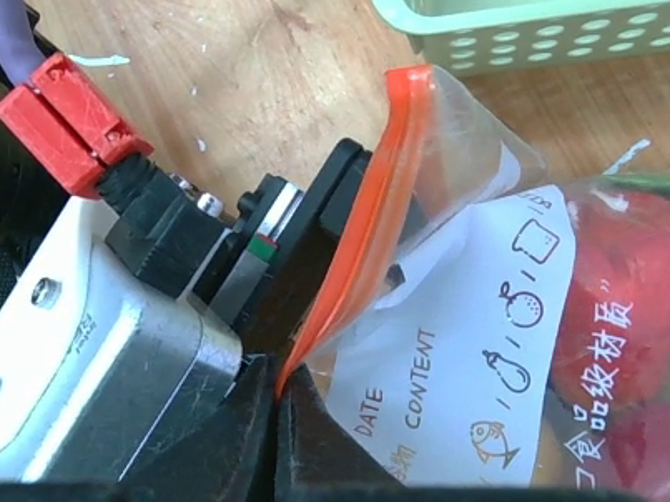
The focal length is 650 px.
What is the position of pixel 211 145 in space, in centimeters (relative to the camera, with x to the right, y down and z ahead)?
(-5.9, -5.0, 31.0)

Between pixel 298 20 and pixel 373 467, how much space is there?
0.851 ft

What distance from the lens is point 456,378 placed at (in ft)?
0.517

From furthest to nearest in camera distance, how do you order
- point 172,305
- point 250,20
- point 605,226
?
point 250,20
point 605,226
point 172,305

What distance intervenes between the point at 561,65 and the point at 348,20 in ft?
0.313

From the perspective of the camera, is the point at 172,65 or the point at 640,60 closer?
the point at 640,60

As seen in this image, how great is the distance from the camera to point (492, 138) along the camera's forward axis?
18.3cm

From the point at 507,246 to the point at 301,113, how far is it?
0.527 ft

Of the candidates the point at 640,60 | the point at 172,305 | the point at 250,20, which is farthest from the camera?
the point at 250,20

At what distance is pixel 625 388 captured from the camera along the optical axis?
0.590 ft

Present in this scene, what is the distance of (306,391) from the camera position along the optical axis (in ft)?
0.389

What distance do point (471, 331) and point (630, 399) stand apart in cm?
5.7

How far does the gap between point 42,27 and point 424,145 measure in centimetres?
25.4

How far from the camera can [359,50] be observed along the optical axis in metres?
0.299

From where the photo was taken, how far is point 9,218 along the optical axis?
167mm

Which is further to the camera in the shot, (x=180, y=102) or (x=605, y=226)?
(x=180, y=102)

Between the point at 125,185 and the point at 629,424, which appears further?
the point at 629,424

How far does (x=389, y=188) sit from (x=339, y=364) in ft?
0.141

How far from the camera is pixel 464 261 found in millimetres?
164

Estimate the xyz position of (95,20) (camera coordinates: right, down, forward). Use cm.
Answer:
(-12.0, -11.5, 32.5)

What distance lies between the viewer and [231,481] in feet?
0.255

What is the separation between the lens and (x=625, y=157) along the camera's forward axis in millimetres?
276

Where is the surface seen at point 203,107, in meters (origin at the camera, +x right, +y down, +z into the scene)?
(-0.063, -0.069, 0.312)
